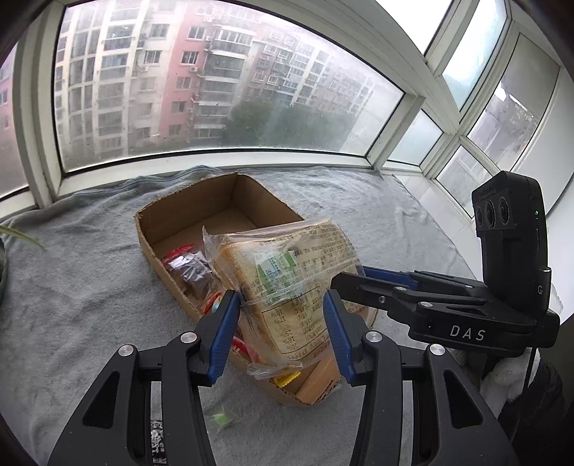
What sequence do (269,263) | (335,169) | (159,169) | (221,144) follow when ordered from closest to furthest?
(269,263), (159,169), (221,144), (335,169)

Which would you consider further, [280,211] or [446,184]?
[446,184]

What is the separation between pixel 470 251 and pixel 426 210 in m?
0.29

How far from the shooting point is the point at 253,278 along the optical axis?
11.8cm

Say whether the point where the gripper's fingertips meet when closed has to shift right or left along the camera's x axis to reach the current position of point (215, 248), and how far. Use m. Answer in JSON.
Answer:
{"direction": "left", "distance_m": 0.039}

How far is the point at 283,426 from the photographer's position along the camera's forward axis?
0.16 metres

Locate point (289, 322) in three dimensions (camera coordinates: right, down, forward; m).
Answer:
(0.004, 0.048, 0.122)

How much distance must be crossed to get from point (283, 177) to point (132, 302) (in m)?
0.36

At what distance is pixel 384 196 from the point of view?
59.1cm

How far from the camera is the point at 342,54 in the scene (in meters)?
0.33

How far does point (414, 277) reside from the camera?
16.4cm

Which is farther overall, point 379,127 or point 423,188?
point 423,188

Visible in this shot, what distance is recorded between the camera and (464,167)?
952 millimetres

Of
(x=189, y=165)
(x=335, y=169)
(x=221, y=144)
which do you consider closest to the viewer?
(x=189, y=165)

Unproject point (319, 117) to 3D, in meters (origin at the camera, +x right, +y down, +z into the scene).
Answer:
(0.086, -0.284, 0.459)

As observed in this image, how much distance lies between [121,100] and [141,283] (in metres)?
0.26

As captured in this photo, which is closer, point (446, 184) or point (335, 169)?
point (335, 169)

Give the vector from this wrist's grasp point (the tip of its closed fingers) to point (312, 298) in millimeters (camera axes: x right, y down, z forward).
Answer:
(19, 3, 6)

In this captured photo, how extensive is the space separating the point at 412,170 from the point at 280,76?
0.94m

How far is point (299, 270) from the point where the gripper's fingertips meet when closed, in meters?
0.02

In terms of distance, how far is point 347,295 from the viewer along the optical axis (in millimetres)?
142

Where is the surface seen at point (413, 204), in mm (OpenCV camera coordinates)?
(449, -116, 662)

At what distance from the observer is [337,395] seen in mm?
202

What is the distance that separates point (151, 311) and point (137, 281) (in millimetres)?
40

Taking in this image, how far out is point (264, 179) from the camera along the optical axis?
419 mm

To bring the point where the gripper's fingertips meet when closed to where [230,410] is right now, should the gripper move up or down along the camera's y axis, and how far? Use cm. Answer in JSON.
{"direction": "down", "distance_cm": 13.0}

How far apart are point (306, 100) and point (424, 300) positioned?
44.4 centimetres
